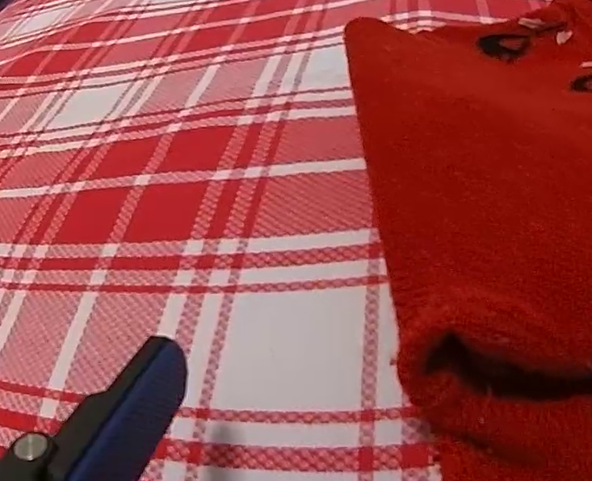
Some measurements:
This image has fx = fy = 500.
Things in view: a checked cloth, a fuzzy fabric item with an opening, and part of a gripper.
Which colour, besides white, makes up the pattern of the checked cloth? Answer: Red
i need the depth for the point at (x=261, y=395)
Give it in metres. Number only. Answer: 0.139
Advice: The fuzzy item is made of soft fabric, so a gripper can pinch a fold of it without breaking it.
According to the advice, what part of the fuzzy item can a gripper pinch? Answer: Fold
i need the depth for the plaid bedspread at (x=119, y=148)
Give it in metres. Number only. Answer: 0.245
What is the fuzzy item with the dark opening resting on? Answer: The fuzzy item is lying on the plaid cloth.
